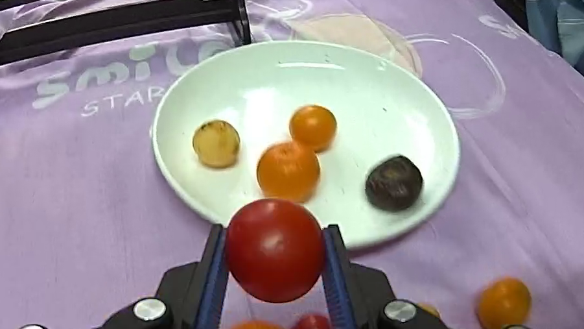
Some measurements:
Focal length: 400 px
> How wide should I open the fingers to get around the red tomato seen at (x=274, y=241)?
2.8 centimeters.
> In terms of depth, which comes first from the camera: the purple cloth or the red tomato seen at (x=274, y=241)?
The red tomato.
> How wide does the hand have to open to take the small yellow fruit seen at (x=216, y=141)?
3.6 centimeters.
